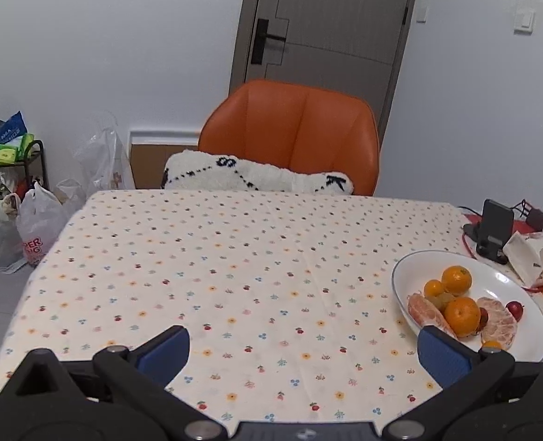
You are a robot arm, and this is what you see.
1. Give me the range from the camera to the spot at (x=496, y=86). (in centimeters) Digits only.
104.1
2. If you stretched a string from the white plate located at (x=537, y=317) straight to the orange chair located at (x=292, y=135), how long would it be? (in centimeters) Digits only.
74.8
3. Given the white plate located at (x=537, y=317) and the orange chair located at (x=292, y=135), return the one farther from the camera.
orange chair
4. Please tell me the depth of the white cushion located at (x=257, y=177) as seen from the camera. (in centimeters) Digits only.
84.2
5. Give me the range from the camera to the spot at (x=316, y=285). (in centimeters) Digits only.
39.0
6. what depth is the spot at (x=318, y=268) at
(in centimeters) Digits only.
41.9
